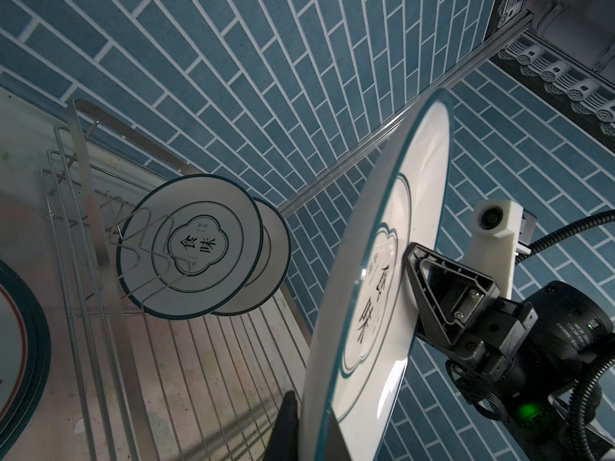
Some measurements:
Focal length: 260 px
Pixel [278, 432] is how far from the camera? 6.3cm.
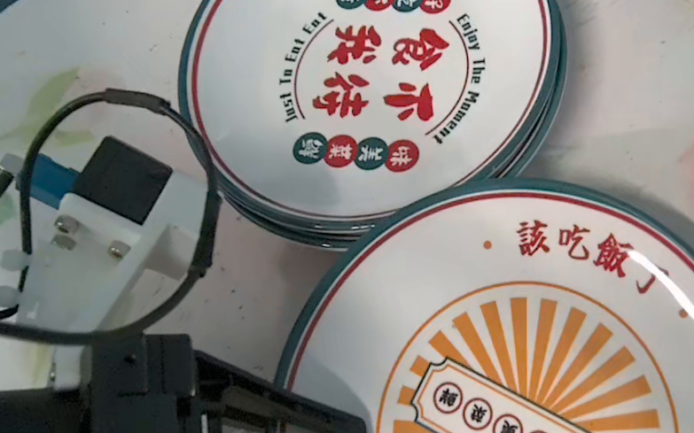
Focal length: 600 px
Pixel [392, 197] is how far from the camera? 30.1cm.
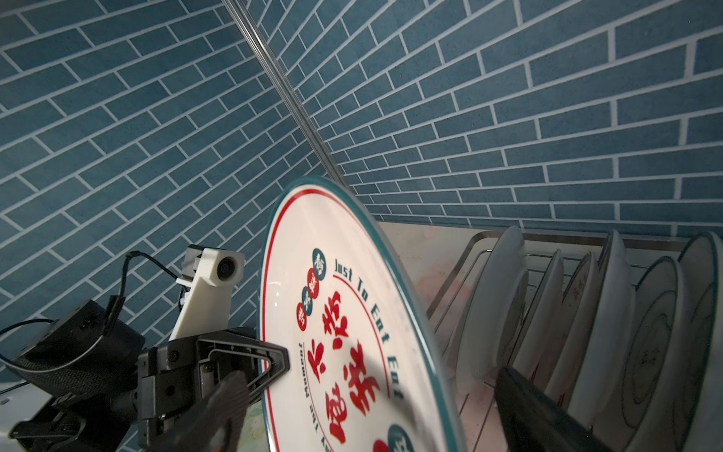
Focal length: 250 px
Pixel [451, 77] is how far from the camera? 46.0cm.
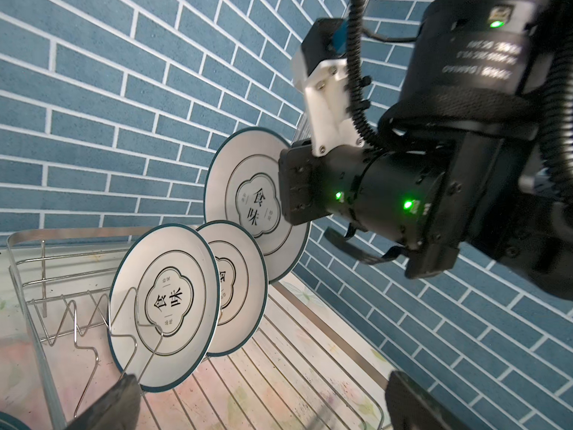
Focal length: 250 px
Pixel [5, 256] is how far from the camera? 34.0cm.
